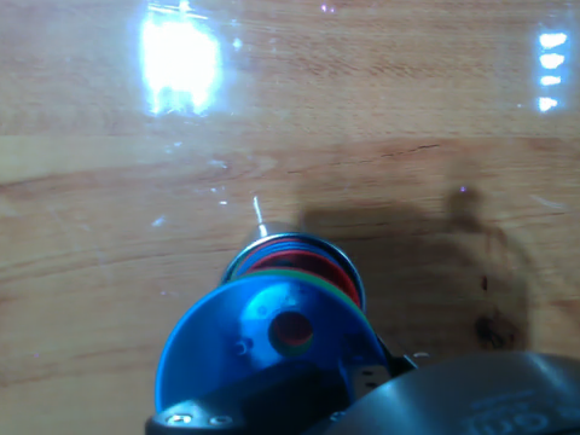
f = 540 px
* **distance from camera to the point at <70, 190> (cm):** 43.8
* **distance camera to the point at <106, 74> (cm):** 42.6
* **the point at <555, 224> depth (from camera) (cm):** 48.1
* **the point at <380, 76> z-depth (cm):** 44.7
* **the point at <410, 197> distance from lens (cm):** 46.5
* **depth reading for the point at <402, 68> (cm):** 44.8
